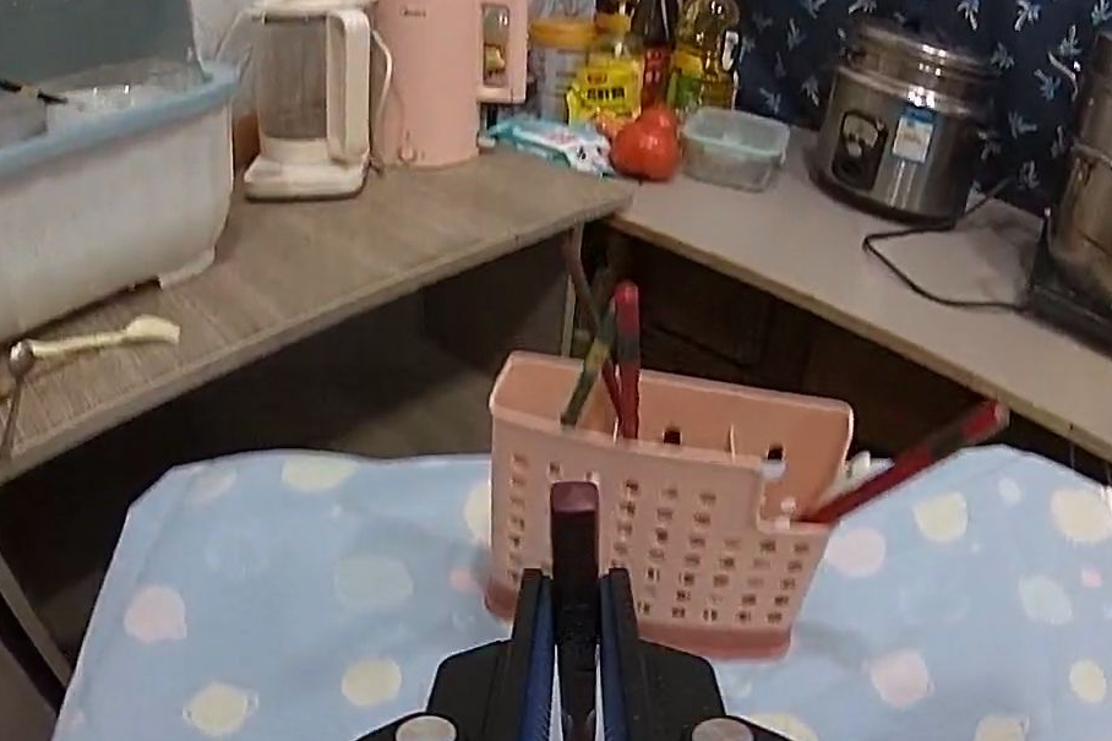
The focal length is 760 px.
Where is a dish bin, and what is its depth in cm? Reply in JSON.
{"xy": [699, 502], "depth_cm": 36.5}
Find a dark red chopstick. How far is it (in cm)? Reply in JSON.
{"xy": [979, 424], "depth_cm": 29.8}
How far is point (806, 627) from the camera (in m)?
0.439
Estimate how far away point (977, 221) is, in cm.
105.5
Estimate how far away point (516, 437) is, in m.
0.369
